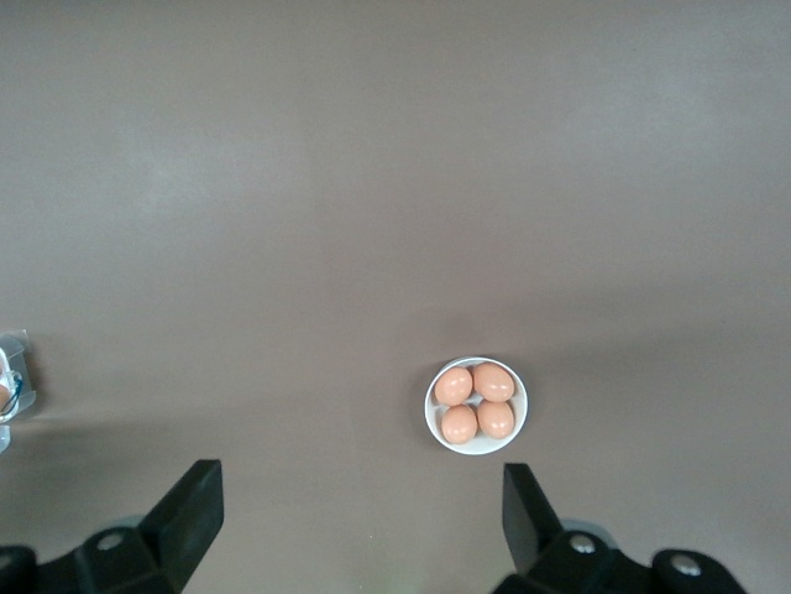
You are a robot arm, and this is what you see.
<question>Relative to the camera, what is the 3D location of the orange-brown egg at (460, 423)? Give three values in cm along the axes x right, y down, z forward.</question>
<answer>(7.1, 14.3, 54.7)</answer>
